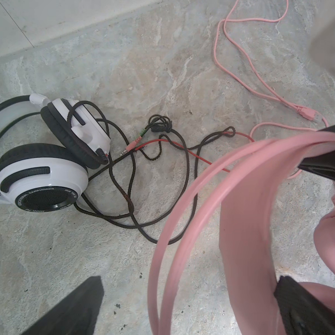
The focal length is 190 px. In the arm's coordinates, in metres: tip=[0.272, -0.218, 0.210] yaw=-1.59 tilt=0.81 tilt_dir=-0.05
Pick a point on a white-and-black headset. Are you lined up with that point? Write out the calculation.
White-and-black headset: pixel (41, 176)
Where the gripper would land if lowered straight down: (183, 261)
Gap right in the image ≈ -0.170 m
Gap up in the image ≈ 0.094 m
Image right, in the arm's axes = (cos(yaw), sin(yaw)) = (cos(-1.59), sin(-1.59)) = (-0.019, -1.000)
Image up, in the arm's axes = (-sin(yaw), cos(yaw)) = (1.000, -0.019)
Move = gap right × image right + gap up × image up = -0.170 × (-0.019, -1.000) + 0.094 × (1.000, -0.019) = (0.097, 0.168) m
Target = tip + move = (0.272, -0.218) + (0.097, 0.168) = (0.369, -0.050) m
Distance to move = √(0.097² + 0.168²) = 0.194 m
Lined up (within 0.02 m)? 0.194 ≥ 0.02, so no
